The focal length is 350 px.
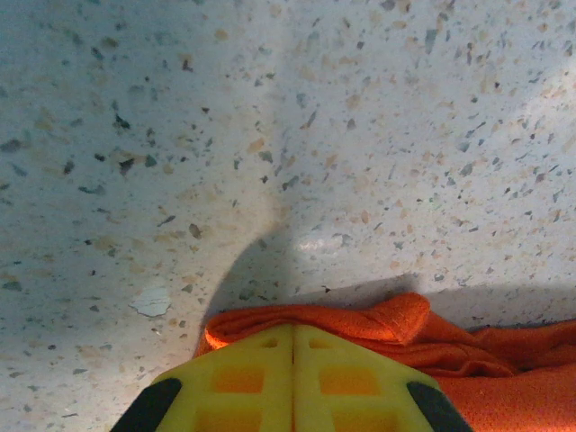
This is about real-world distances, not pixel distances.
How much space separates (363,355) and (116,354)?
56 mm

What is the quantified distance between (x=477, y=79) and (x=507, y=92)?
1.1cm

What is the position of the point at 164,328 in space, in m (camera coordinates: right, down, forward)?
(-0.029, 0.026, 0.082)

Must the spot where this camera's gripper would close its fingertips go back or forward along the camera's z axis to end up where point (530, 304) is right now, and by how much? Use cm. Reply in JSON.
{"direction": "forward", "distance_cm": 4.0}

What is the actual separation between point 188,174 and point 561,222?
119mm

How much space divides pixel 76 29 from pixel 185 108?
0.061ft

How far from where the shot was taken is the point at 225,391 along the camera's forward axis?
2.69 inches

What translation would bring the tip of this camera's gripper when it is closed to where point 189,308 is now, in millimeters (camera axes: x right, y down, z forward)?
(-24, -13, -12)

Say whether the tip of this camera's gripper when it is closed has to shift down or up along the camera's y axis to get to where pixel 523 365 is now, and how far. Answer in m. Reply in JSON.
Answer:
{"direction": "down", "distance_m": 0.021}

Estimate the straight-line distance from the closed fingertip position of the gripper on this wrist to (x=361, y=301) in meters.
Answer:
0.023

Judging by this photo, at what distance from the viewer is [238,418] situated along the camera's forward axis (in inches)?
2.28

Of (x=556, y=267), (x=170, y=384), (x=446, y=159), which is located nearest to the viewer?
(x=170, y=384)

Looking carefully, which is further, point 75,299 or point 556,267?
point 556,267

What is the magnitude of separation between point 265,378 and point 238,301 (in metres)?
0.024

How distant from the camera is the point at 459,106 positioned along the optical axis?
0.079 meters

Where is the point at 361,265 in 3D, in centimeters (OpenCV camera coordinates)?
(1.9, 1.3, 9.3)

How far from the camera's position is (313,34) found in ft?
0.203

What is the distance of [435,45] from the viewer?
2.77 inches

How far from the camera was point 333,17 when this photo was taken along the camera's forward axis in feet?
0.202

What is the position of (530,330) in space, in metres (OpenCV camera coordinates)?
(0.093, 0.044, 0.132)

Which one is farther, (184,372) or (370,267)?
(370,267)

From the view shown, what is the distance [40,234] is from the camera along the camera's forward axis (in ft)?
0.206

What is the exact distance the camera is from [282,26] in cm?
6.0

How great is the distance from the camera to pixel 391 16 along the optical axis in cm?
6.5

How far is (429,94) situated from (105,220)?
71 millimetres

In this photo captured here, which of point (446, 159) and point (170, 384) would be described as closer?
point (170, 384)

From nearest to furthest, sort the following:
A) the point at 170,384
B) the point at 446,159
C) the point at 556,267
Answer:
1. the point at 170,384
2. the point at 446,159
3. the point at 556,267
